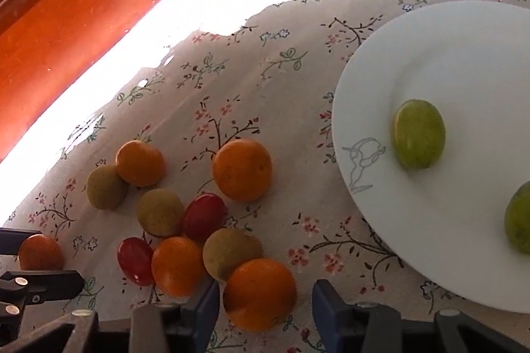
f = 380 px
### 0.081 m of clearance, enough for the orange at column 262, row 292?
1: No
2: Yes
2

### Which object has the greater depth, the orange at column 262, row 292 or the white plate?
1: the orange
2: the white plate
2

